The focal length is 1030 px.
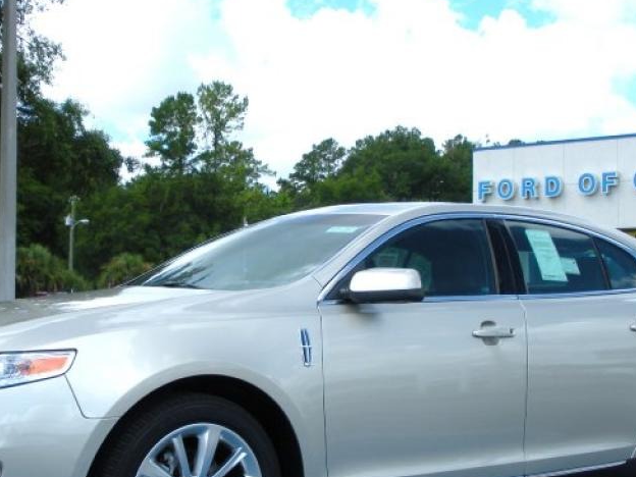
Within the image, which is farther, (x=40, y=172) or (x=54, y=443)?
(x=40, y=172)

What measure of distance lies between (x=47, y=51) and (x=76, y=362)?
15500 millimetres

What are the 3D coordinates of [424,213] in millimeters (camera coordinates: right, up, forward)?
(512, 120, 4982)

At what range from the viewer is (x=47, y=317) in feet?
13.1

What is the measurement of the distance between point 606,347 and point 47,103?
579 inches

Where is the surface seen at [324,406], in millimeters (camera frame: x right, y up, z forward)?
(26, -677, 4164)

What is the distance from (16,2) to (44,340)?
14551mm

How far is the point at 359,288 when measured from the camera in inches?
169

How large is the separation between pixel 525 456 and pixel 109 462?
6.68ft

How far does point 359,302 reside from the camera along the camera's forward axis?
14.2 ft

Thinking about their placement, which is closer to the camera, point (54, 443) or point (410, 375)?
point (54, 443)

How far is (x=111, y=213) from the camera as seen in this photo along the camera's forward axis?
7222 centimetres

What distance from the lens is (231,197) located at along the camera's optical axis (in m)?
75.8

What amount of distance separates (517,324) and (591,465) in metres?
0.83

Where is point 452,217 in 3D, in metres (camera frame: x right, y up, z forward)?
(0.65, 0.10, 5.05)

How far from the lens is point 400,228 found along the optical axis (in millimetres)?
4837

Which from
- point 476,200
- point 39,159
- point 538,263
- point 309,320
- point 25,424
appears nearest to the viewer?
point 25,424

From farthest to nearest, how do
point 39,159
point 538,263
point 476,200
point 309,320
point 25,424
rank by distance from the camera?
point 476,200
point 39,159
point 538,263
point 309,320
point 25,424

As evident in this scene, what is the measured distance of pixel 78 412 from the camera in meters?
3.61

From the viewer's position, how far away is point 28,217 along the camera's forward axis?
69.8 m

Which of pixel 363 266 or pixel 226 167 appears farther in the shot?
pixel 226 167

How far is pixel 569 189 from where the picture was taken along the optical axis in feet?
109

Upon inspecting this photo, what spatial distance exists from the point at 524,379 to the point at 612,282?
1.04 metres
